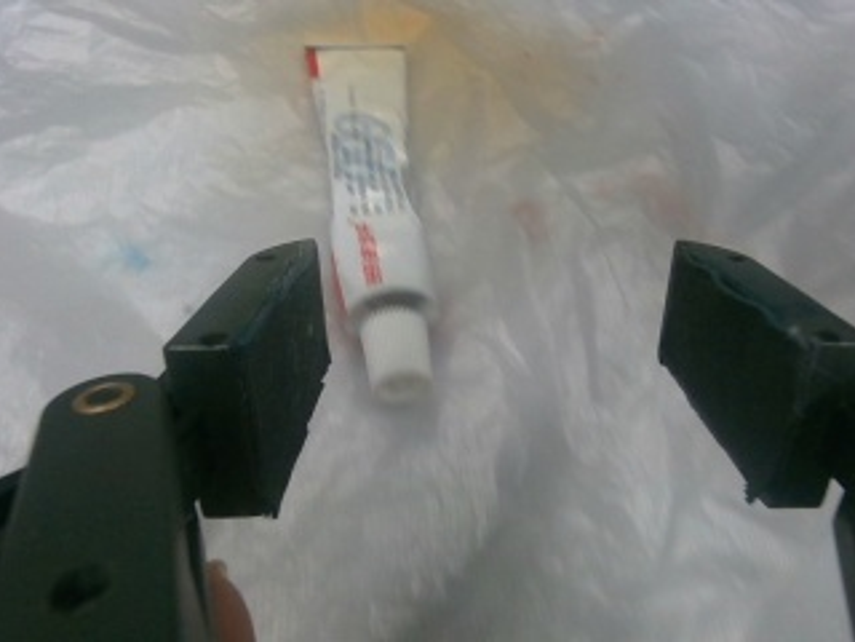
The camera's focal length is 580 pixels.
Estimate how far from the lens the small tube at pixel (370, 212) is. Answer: About 14.6 centimeters
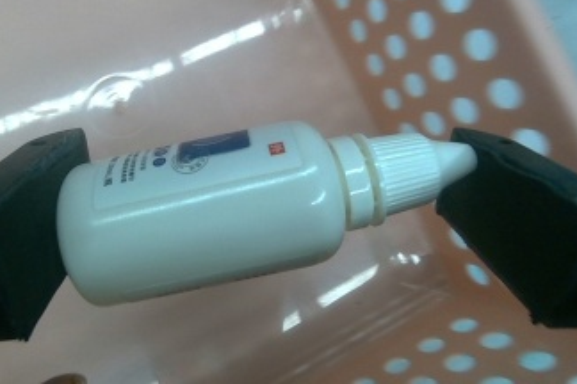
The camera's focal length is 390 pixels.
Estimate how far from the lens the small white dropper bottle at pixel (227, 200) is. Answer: About 7.1 centimeters
